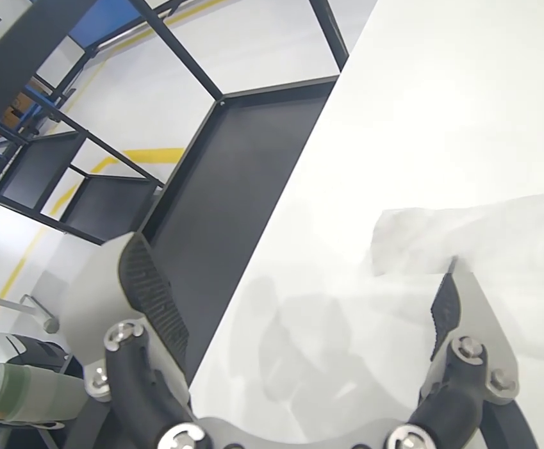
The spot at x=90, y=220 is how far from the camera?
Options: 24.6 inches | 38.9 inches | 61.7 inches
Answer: 61.7 inches
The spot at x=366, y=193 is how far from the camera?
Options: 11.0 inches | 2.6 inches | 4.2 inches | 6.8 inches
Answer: 6.8 inches
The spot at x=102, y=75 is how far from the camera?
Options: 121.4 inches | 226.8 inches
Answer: 121.4 inches
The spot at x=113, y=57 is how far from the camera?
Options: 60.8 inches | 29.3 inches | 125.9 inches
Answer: 125.9 inches
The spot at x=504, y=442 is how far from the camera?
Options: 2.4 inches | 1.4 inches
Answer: 2.4 inches
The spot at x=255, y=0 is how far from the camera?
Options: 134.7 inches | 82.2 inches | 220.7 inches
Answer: 82.2 inches
